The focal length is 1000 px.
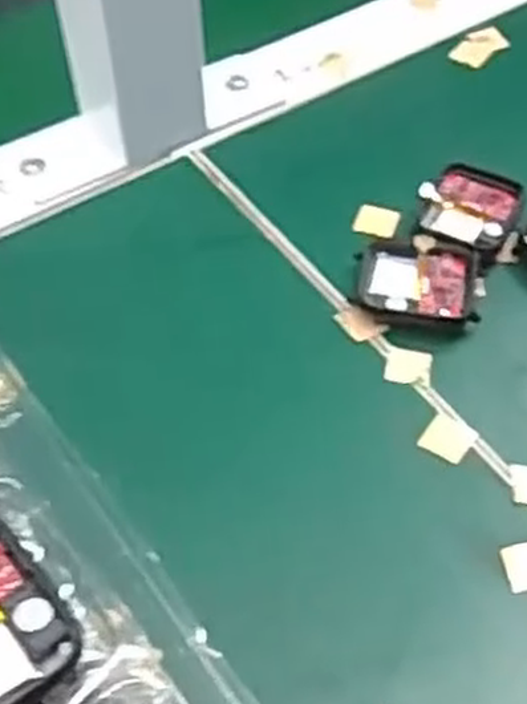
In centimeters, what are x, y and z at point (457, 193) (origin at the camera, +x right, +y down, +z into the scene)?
(7.8, -6.4, 40.3)

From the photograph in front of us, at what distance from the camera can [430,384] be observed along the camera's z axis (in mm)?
353

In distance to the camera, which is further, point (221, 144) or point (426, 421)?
point (221, 144)

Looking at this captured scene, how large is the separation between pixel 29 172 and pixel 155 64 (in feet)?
0.232

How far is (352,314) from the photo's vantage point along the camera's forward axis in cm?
37.1

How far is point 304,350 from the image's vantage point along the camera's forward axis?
14.28 inches

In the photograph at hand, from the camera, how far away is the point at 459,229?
1.284ft

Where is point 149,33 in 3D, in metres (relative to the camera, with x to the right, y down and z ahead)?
(-0.041, -0.117, 0.381)

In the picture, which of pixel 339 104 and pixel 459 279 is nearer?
pixel 459 279

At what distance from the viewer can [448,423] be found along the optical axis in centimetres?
34.2

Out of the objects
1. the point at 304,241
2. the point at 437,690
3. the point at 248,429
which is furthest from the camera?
the point at 304,241

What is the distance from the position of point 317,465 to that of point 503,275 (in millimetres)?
113

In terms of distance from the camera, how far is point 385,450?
1.099 ft

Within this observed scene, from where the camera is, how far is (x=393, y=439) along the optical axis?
0.339 m

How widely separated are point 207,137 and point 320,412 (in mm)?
148

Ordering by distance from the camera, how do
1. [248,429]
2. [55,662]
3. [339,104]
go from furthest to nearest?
1. [339,104]
2. [248,429]
3. [55,662]

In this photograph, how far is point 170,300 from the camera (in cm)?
37.9

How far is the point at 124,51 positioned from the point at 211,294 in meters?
0.094

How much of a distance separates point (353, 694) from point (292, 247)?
17.7cm

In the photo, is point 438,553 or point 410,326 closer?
point 438,553

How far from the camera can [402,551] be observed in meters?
0.313

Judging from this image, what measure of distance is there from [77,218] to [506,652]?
236mm

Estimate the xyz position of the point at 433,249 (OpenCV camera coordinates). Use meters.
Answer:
(0.065, -0.039, 0.381)
